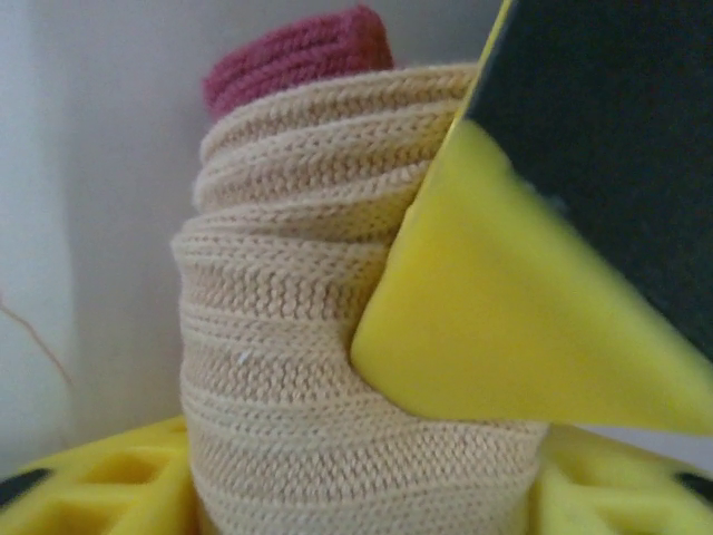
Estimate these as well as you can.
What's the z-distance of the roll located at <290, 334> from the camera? Approximately 5.2 centimetres.
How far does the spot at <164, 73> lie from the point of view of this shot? The spot at <164, 73> sits about 7.4 centimetres away.
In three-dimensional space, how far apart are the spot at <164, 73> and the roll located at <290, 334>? About 5.3 centimetres, straight-line.
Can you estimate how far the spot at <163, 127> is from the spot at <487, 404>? Looks like 6.8 centimetres.
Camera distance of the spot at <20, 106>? 6.7 centimetres or so.
